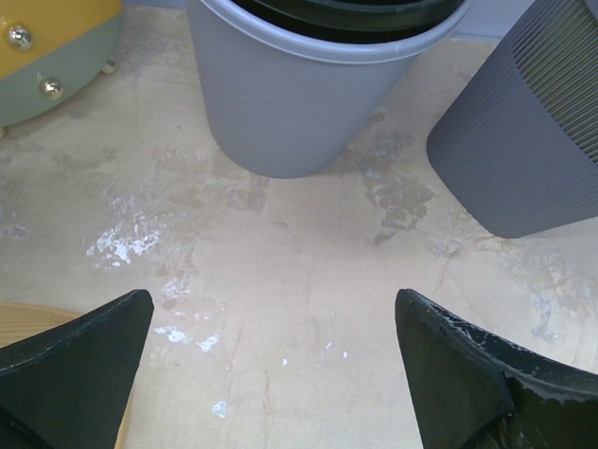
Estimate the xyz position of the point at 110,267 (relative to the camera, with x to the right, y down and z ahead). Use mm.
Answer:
(-213, 49, 455)

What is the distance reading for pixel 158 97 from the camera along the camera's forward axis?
527 millimetres

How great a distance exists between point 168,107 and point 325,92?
0.932ft

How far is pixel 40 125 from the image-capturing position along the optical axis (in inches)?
19.20

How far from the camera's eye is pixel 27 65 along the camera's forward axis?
40.1 cm

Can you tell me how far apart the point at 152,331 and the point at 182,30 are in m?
0.40

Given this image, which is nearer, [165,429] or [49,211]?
[165,429]

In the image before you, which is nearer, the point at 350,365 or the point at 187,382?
the point at 187,382

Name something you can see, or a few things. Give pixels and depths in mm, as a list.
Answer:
- bin [295,102]: 339 mm
- basket [541,140]: 397 mm

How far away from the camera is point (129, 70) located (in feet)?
1.74

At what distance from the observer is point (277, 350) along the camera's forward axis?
1.517 feet

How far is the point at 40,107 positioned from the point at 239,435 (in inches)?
16.85

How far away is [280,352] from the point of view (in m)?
0.46

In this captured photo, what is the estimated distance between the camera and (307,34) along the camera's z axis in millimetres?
262

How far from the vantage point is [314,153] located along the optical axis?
461 millimetres

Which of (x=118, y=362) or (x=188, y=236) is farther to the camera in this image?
(x=188, y=236)

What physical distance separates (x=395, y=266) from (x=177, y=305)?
0.27 metres

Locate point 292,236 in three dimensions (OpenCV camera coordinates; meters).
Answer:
(-0.008, 0.015, 0.505)
